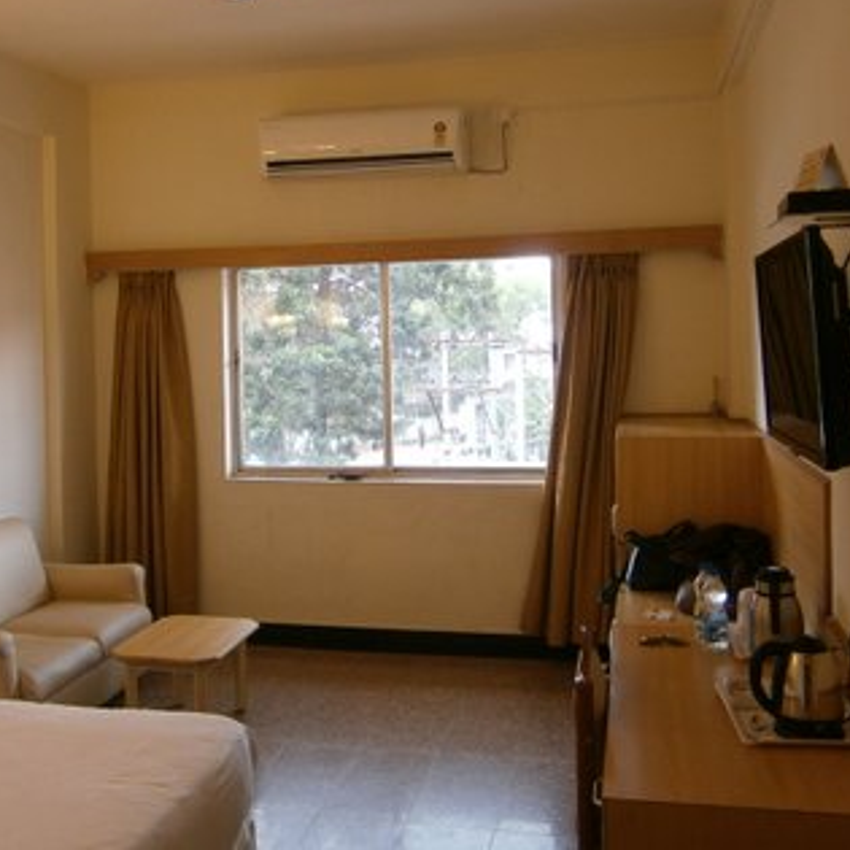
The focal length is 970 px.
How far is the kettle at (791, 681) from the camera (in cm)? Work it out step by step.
Edge pixels: (804, 635), (804, 739)
True size ≈ 21.0 cm
Apparent size = 739 − 635 = 104 px
Distance = focal length × true size / apparent size = 970 × 21.0 / 104 = 195.9 cm
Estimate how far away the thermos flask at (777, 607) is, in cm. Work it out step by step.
Edge pixels: (774, 565), (779, 640)
True size ≈ 18.3 cm
Apparent size = √((779 − 774)² + (640 − 565)²) = 75 px
Distance = focal length × true size / apparent size = 970 × 18.3 / 75 = 236.7 cm
